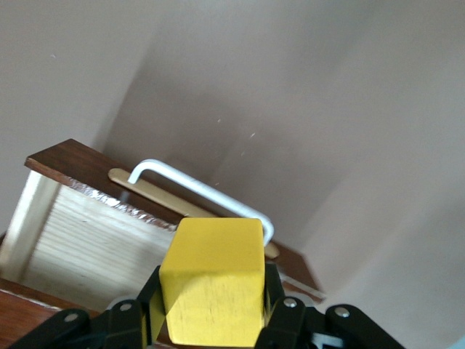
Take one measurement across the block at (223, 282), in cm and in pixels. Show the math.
True span ≈ 4.8 cm
Edges: (160, 282), (264, 282)
Apparent span = 264 − 160 = 104 px
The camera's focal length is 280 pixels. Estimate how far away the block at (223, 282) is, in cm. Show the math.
Depth = focal length × true span / apparent span = 280 × 4.8 / 104 = 12.9 cm
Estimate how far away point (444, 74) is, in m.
0.399
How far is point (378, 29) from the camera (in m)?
0.373
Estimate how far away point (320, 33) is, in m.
0.372
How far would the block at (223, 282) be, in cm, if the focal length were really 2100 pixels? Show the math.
Depth = focal length × true span / apparent span = 2100 × 4.8 / 104 = 96.9 cm
